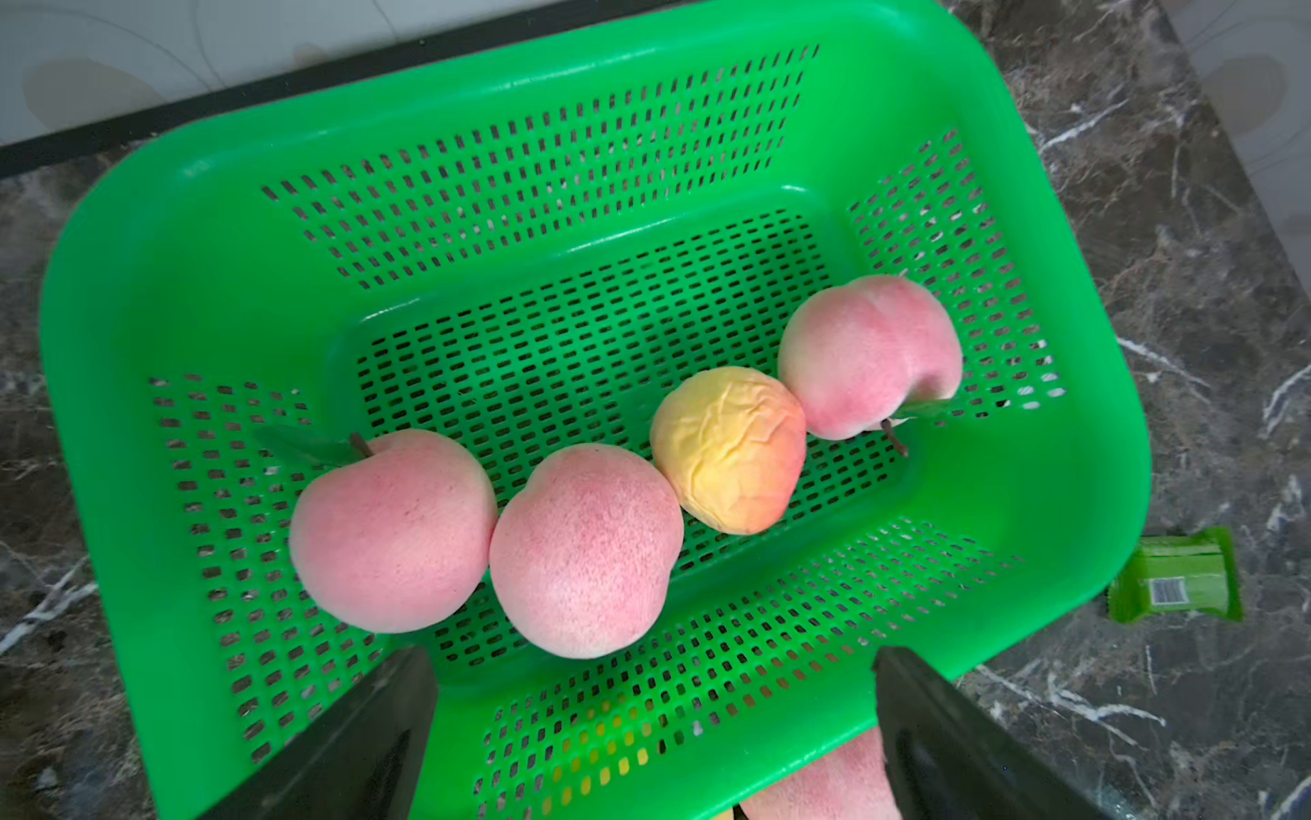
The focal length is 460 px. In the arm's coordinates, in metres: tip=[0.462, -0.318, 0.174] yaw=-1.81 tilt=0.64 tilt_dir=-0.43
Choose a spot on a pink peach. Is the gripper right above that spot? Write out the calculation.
Pink peach: pixel (586, 551)
Where the gripper would land: (622, 585)
Gap right in the image ≈ -0.013 m
Gap up in the image ≈ 0.012 m
Image right, in the arm's axes = (cos(yaw), sin(yaw)) = (cos(-1.81), sin(-1.81)) = (-0.237, -0.972)
Image up, in the arm's axes = (-sin(yaw), cos(yaw)) = (0.972, -0.237)
Move = gap right × image right + gap up × image up = -0.013 × (-0.237, -0.972) + 0.012 × (0.972, -0.237) = (0.015, 0.010) m
Target = tip + move = (0.462, -0.318) + (0.015, 0.010) = (0.477, -0.308) m
Length of the move = √(0.015² + 0.010²) = 0.018 m
Lined up (within 0.02 m)? 0.018 < 0.02, so yes
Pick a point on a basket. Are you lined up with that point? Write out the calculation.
Basket: pixel (1064, 462)
Where the gripper would land: (622, 585)
Gap right in the image ≈ 0.201 m
Gap up in the image ≈ 0.045 m
Image right, in the arm's axes = (cos(yaw), sin(yaw)) = (cos(-1.81), sin(-1.81)) = (-0.237, -0.972)
Image up, in the arm's axes = (-sin(yaw), cos(yaw)) = (0.972, -0.237)
Move = gap right × image right + gap up × image up = 0.201 × (-0.237, -0.972) + 0.045 × (0.972, -0.237) = (-0.004, -0.206) m
Target = tip + move = (0.462, -0.318) + (-0.004, -0.206) = (0.458, -0.524) m
Length of the move = √((-0.004)² + (-0.206)²) = 0.206 m
Lined up (within 0.02 m)? 0.206 ≥ 0.02, so no
